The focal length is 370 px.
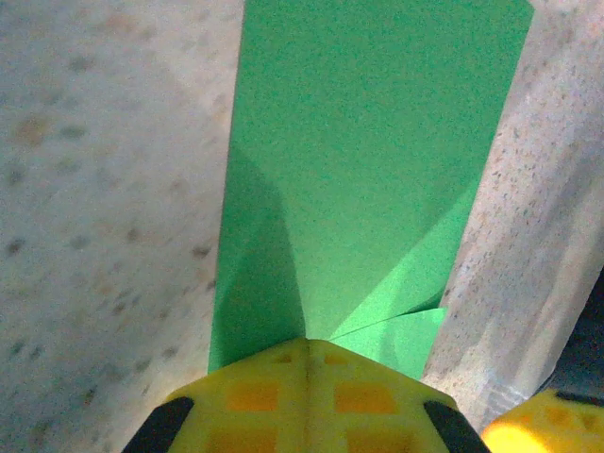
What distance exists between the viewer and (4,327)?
47 mm

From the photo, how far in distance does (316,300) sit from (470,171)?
72mm

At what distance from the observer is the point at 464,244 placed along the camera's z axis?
5.65 inches

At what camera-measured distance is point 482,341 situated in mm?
215

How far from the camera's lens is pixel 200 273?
0.065m

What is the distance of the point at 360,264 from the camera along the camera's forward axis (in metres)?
0.097

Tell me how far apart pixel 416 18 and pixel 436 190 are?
49mm

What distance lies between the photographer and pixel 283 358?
7.9 cm

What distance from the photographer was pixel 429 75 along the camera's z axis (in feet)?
0.294

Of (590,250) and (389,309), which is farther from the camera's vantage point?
(590,250)

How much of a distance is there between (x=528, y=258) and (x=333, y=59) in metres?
0.207

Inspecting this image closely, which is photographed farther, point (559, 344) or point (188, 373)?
point (559, 344)

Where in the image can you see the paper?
[367, 170]

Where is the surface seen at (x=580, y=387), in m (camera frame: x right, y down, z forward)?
(0.447, 0.259, 0.583)

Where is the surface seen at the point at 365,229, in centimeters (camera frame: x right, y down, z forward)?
(1.6, 0.1, 9.3)

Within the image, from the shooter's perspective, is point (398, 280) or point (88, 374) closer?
point (88, 374)

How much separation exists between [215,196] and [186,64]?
0.021m

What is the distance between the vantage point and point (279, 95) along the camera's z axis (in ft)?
0.206
